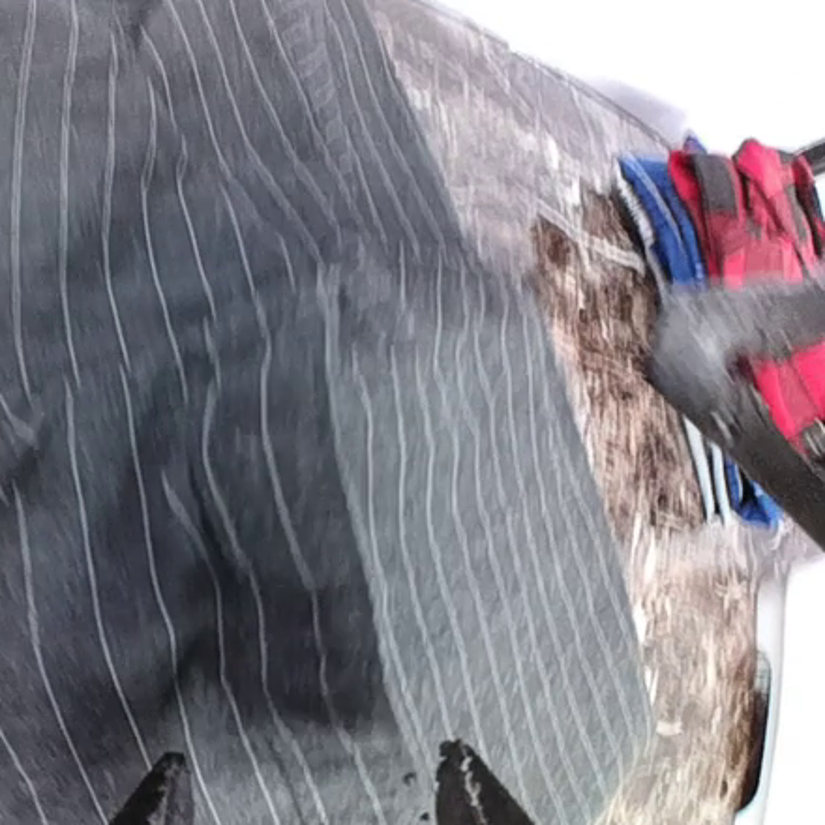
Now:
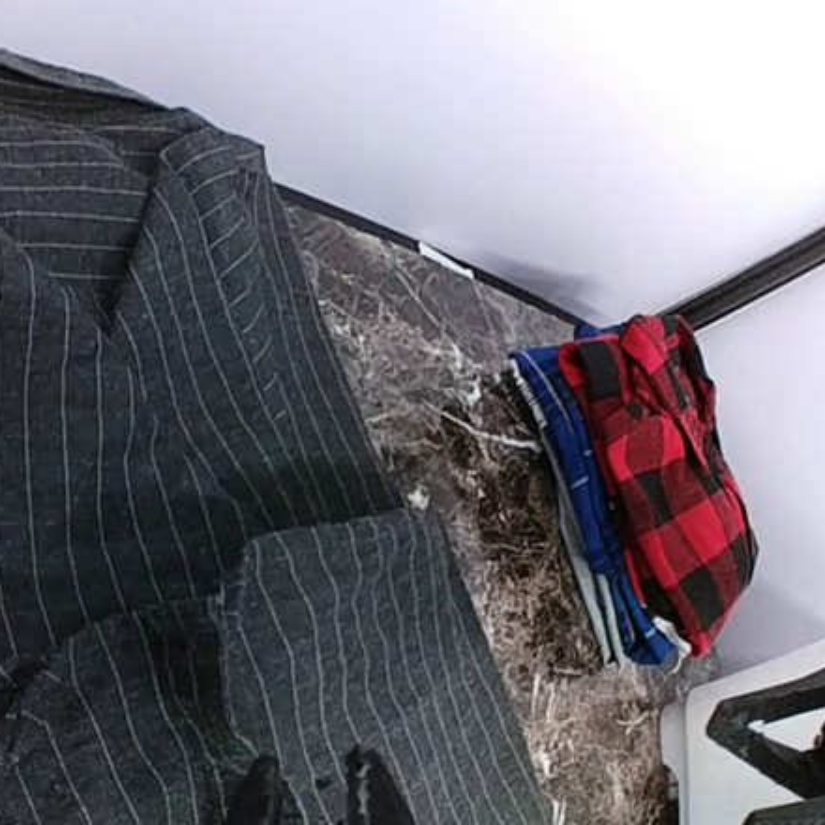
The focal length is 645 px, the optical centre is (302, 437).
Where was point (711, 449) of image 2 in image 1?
out of view
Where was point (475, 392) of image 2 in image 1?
[574, 196]
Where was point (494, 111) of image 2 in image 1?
out of view
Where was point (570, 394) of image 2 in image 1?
[682, 208]
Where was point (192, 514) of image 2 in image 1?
[224, 249]
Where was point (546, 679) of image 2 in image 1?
[647, 524]
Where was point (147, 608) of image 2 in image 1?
[153, 351]
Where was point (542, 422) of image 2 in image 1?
[649, 240]
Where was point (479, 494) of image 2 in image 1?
[579, 303]
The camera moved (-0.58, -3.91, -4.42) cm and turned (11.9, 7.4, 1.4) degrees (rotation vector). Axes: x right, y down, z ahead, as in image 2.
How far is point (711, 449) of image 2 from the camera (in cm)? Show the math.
In image 1: out of view, so can't triangulate
Estimated depth ≈ 43.3 cm
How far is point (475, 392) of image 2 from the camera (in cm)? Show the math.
In image 1: (574, 196)
Lens distortion: too large to triangulate
Estimated depth ≈ 38.8 cm
